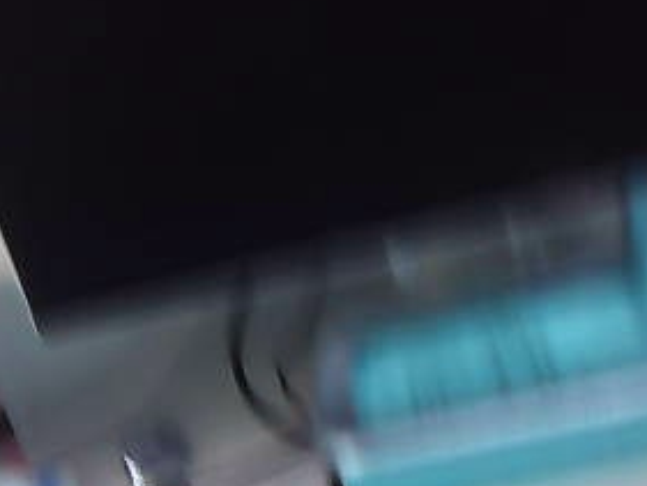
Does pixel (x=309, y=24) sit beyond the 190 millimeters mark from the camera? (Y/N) Y
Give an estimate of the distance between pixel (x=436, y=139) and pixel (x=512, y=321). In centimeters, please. 14.2 centimeters
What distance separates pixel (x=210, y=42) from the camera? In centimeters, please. 46.3 centimeters
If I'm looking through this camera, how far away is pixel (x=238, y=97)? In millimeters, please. 472 millimeters
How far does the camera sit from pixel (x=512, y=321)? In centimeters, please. 57.3 centimeters
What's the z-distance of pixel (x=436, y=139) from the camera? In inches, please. 18.8 inches
